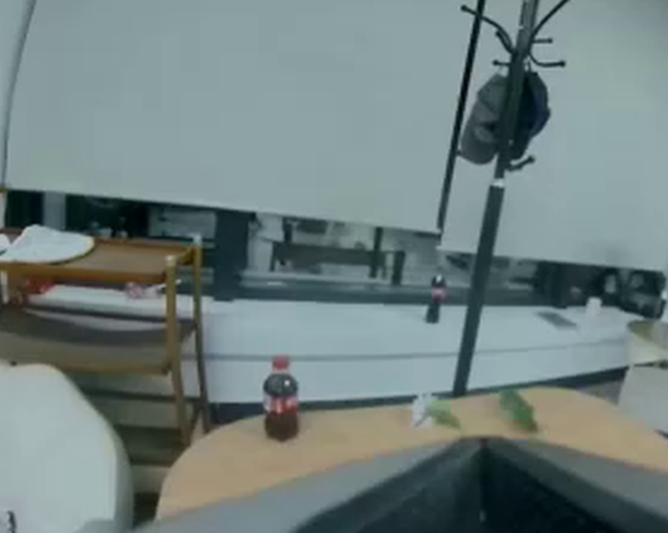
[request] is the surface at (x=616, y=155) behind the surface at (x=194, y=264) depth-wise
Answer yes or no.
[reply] Yes.
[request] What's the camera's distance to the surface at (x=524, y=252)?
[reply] 5.0 ft.
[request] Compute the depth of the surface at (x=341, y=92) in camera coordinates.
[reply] 4.2 ft.
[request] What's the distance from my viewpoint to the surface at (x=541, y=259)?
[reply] 5.1 ft.
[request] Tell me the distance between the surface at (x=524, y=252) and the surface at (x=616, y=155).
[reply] 2.5 ft.
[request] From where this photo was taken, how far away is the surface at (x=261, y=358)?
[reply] 4.3 ft.
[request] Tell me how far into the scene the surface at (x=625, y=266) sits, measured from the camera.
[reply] 5.3 ft.
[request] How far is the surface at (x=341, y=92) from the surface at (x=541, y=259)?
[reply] 3.9 ft.
